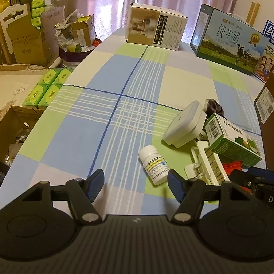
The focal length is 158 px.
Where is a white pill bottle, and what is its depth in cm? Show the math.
Pixel: (154, 166)
Endpoints: (145, 170), (163, 158)
Apparent size = √((163 - 145)² + (170 - 158)²) = 22 px
Actual size ≈ 2.7 cm
Depth = focal length · actual size / apparent size = 158 · 2.7 / 22 = 19.4 cm
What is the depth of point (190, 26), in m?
1.120
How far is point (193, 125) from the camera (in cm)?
19.3
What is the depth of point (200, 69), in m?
0.425
